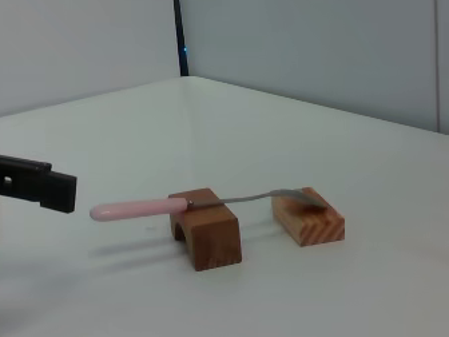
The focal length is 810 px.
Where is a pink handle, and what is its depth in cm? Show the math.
Location: (161, 206)
Opposite edges: (90, 214), (187, 203)
Size in pixels = sqrt((187 - 90)^2 + (214 - 203)^2) = 98 px
True size: about 6.0 cm
Distance = focal length * true size / size in pixels = 810 * 6.0 / 98 = 49.6 cm
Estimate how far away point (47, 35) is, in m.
0.92
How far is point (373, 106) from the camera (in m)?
0.76
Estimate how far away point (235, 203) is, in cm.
58.2
